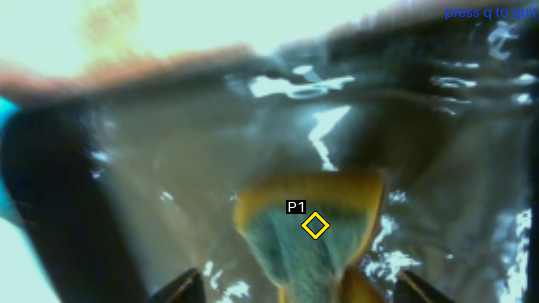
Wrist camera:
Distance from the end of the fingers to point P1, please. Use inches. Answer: 0.8
